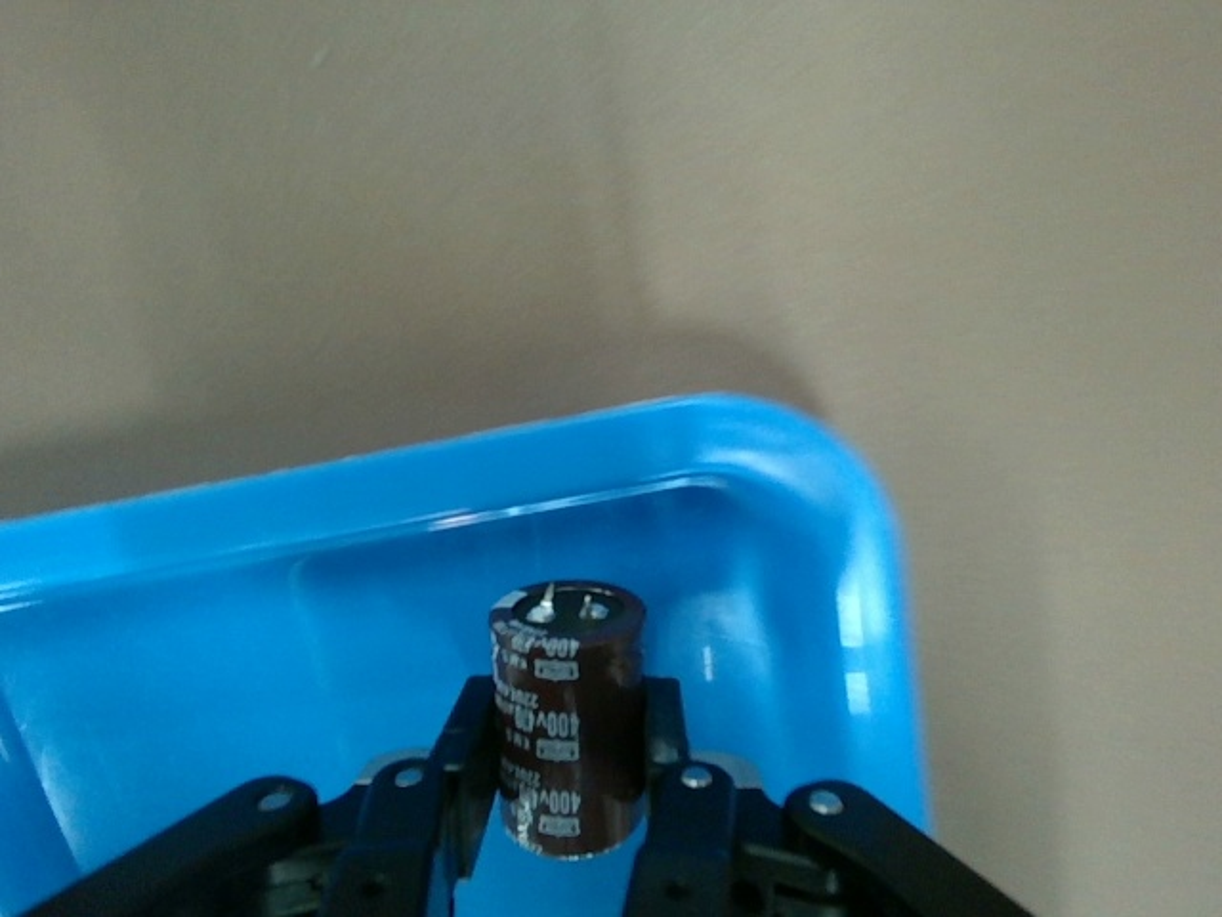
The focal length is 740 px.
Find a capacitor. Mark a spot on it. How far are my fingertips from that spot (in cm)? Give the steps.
Where the fingertips would meet: at (570, 746), depth: about 16.4 cm
Capacitor: at (566, 707), depth: about 12.7 cm
Forward = object depth - fingertip depth = 12.7 - 16.4 = -3.7 cm
Right of the fingertips: about 0.2 cm
Down from the fingertips: about -2.1 cm
Total distance = sqrt(forward^2 + right^2 + down^2) = sqrt((-3.7)^2 + 0.2^2 + (-2.1)^2) = 4.3 cm
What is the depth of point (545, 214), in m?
0.16
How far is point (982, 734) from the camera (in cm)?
18.4
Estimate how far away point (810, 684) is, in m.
0.17
